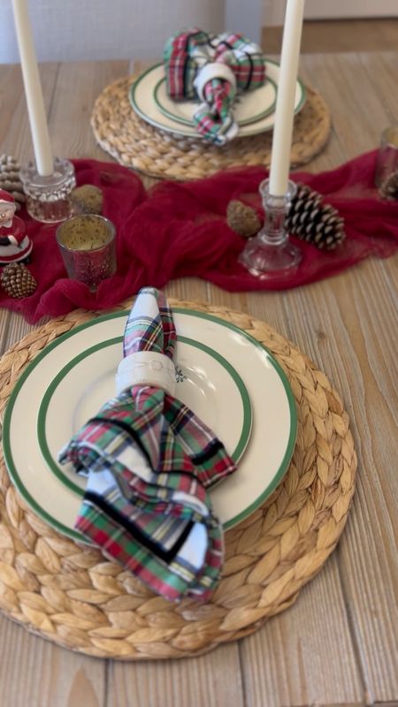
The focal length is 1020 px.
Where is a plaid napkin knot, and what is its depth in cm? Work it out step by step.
Position in the image: (152, 468)
Edge pixels: (139, 293), (168, 598)
Size in pixels = sqrt((168 - 139)**2 + (598 - 293)**2) = 306 px
True size ~ 28.5 cm
Depth = focal length * true size / size in pixels = 1020 * 28.5 / 306 = 95.0 cm
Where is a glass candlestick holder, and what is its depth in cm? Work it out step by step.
Position in the image: (272, 239)
Edge pixels: (267, 278), (289, 181)
Size in pixels = sqrt((289 - 267)**2 + (278 - 181)**2) = 99 px
True size ~ 12.5 cm
Depth = focal length * true size / size in pixels = 1020 * 12.5 / 99 = 128.8 cm
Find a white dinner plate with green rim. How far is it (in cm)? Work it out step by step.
Position in the image: (99, 384)
Edge pixels: (39, 407), (246, 390)
Size in pixels = sqrt((246 - 39)**2 + (407 - 390)**2) = 208 px
True size ~ 21.6 cm
Depth = focal length * true size / size in pixels = 1020 * 21.6 / 208 = 105.9 cm
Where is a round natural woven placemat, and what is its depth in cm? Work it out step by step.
Position in the image: (195, 150)
Edge pixels: (95, 136), (325, 143)
Size in pixels = sqrt((325 - 95)**2 + (143 - 136)**2) = 230 px
True size ~ 32.4 cm
Depth = focal length * true size / size in pixels = 1020 * 32.4 / 230 = 143.7 cm
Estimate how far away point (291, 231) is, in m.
1.305
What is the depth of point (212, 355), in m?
1.095
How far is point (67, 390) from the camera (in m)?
1.061
